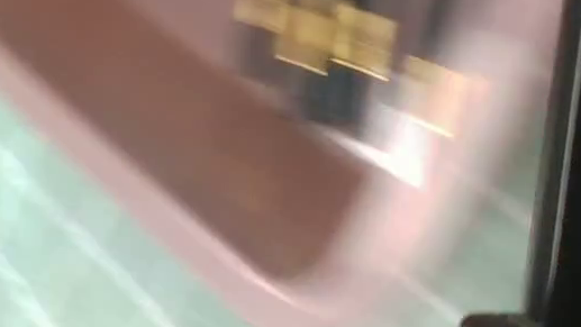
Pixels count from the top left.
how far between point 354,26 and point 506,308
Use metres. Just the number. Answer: 0.105
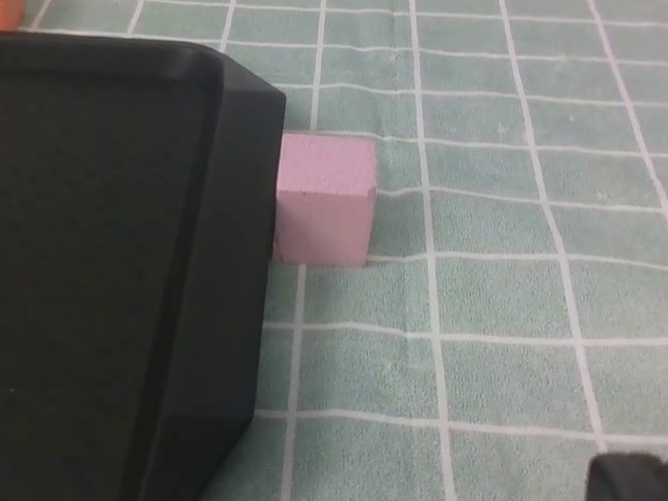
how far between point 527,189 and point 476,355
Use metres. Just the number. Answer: 0.110
